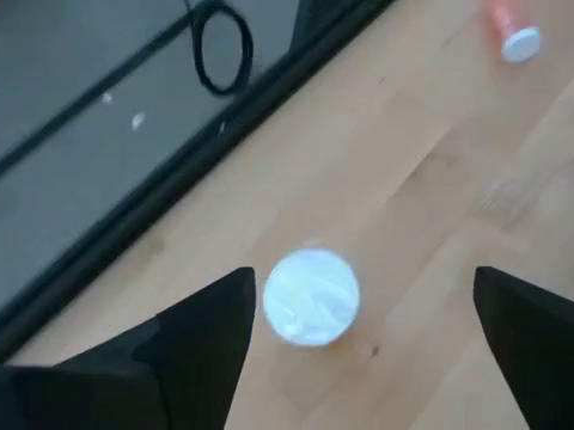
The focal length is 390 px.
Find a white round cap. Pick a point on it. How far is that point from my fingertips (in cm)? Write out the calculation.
Where the fingertips would meet: at (367, 286), depth ≈ 11.0 cm
White round cap: at (311, 296), depth ≈ 17.8 cm
Ahead = object depth - fingertip depth = 17.8 - 11.0 = 6.8 cm
Right of the fingertips ≈ -1.9 cm
Down from the fingertips ≈ 1.7 cm
Straight-line distance = √(ahead² + right² + down²) = √(6.8² + (-1.9)² + 1.7²) = 7.3 cm
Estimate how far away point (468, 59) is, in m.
0.31
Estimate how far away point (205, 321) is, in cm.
7.5
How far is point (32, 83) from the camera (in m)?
1.50
